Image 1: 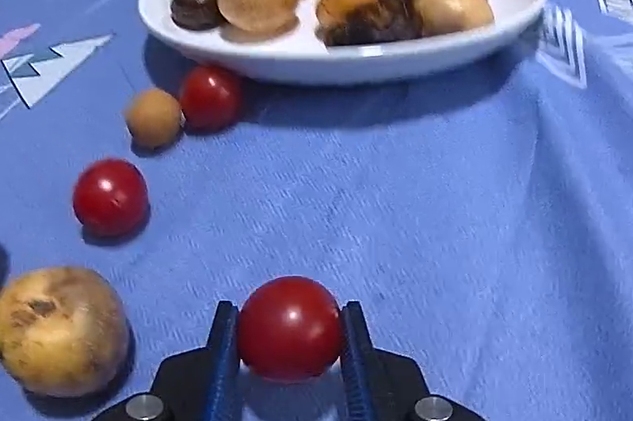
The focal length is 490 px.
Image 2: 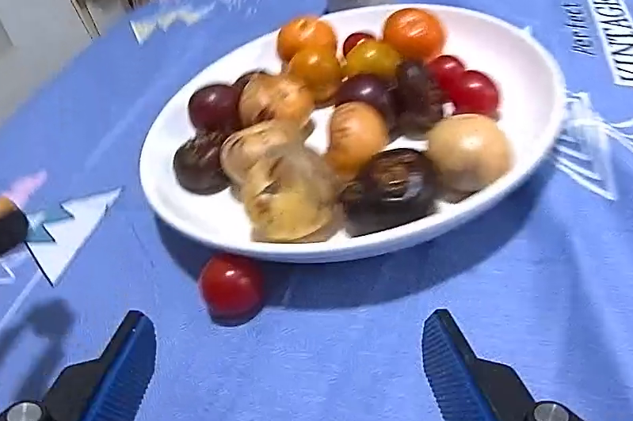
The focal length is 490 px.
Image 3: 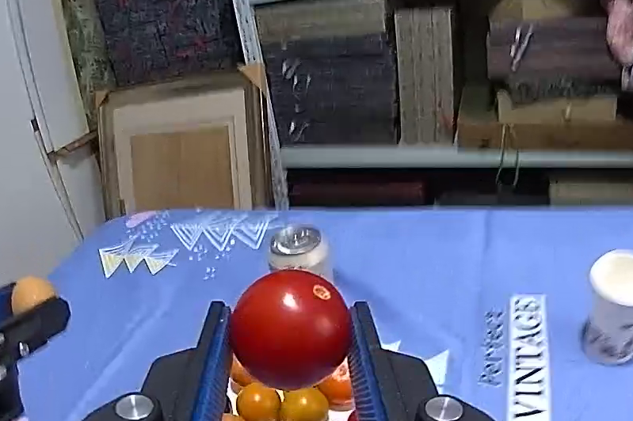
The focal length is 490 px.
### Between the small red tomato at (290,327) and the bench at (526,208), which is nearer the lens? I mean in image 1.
the small red tomato

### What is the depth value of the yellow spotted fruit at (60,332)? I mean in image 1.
12.9 cm

